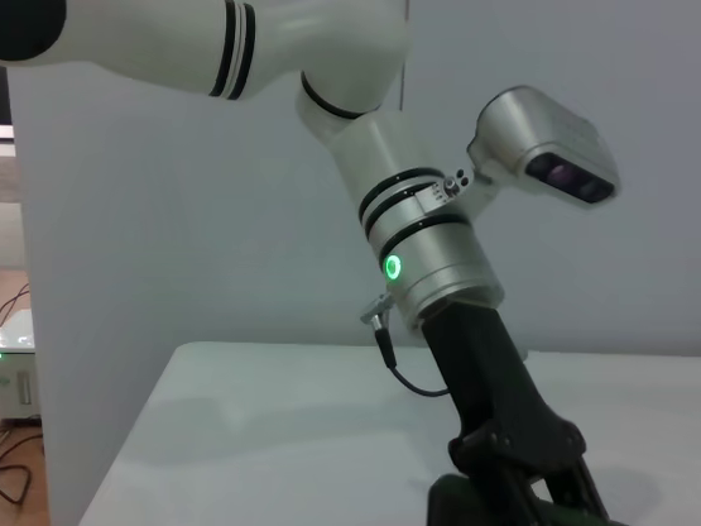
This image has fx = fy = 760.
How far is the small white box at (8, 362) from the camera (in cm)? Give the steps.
True span: about 31.9 cm
Edges: (5, 322), (14, 421)
Span in the image = sqrt((14 - 5)^2 + (421 - 322)^2) = 99 px
Distance = focal length * true span / span in the image = 760 * 31.9 / 99 = 244.9 cm
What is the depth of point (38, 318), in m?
0.851
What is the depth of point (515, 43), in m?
0.740
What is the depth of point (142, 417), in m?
0.641
